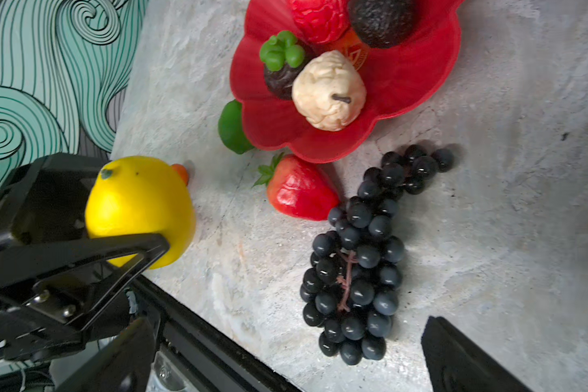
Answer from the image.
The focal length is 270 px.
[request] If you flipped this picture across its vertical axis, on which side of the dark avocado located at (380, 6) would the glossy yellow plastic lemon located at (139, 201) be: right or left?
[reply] right
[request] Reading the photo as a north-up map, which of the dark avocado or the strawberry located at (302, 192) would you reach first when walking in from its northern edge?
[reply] the dark avocado
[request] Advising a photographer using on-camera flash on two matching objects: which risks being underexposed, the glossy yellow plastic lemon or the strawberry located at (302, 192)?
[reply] the strawberry
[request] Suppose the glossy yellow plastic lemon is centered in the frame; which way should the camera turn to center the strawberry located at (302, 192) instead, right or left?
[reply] right
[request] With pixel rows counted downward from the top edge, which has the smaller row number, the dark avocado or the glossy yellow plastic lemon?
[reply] the dark avocado
